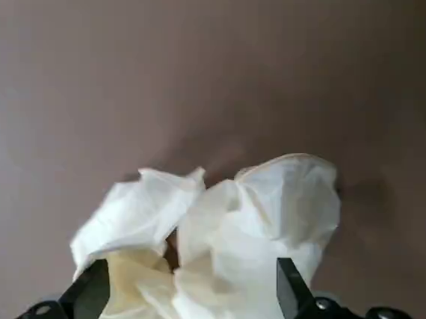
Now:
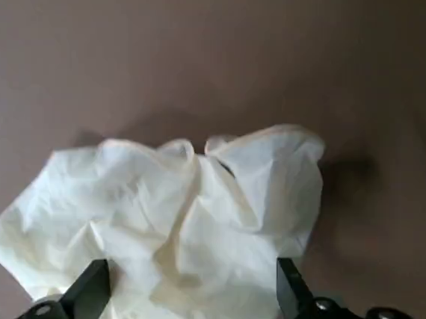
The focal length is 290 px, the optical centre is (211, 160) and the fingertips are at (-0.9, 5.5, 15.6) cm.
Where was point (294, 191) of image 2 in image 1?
[308, 206]
